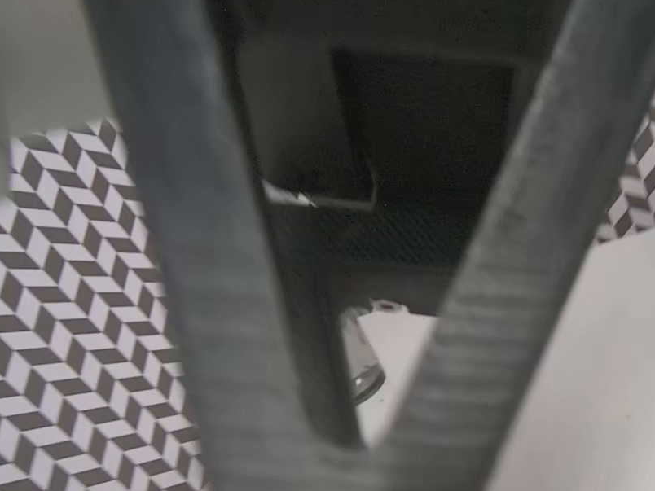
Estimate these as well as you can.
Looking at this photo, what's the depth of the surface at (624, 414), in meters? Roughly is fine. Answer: ~0.33 m
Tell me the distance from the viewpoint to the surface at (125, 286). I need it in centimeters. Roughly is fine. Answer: ~72 cm
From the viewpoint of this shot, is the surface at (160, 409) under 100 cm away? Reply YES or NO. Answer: YES
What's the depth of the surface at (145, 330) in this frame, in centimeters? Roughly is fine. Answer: ~72 cm
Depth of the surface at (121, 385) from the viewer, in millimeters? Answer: ~681 mm
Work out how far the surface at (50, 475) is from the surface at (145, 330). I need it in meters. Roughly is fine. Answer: ~0.18 m
